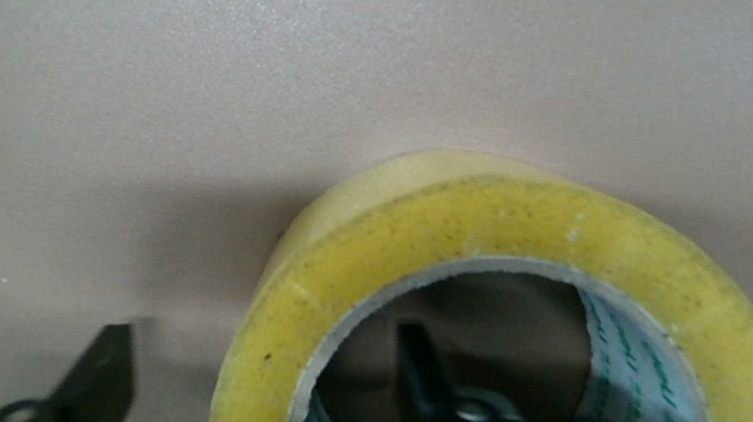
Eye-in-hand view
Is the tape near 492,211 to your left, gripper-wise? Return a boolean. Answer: false
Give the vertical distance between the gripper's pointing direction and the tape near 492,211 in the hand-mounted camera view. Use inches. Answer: up 2.1 in
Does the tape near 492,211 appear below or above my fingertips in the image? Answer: above
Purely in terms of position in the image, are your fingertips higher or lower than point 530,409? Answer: higher
